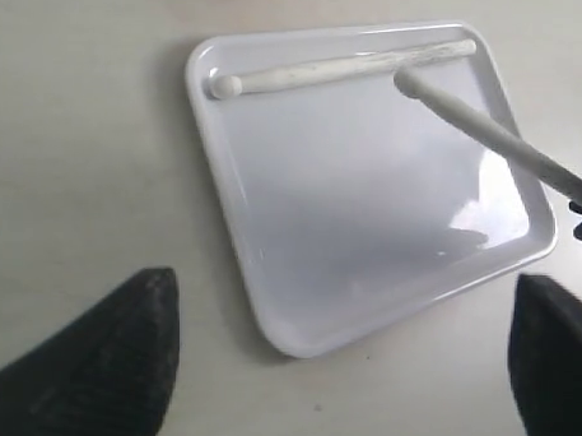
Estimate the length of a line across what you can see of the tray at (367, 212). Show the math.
Real size ~ 19.7 cm
Edge pixels: (312, 30), (421, 308)
Size in pixels = sqrt((421 - 312)**2 + (308 - 30)**2) = 299 px
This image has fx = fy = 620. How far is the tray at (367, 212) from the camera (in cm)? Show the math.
Depth = focal length * real size / size in pixels = 620 * 19.7 / 299 = 40.8 cm
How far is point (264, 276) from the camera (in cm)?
35.4
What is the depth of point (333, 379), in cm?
35.9
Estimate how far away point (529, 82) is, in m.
0.540
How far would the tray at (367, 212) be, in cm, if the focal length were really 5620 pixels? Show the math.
Depth = focal length * real size / size in pixels = 5620 * 19.7 / 299 = 370.3 cm
